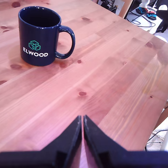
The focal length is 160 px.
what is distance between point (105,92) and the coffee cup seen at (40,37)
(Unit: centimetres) 18.0 cm
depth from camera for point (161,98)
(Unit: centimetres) 38.9 cm
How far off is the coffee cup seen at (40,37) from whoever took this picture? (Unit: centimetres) 29.8 cm
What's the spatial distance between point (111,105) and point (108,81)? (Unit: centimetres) 6.9 cm
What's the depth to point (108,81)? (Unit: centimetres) 38.0 cm
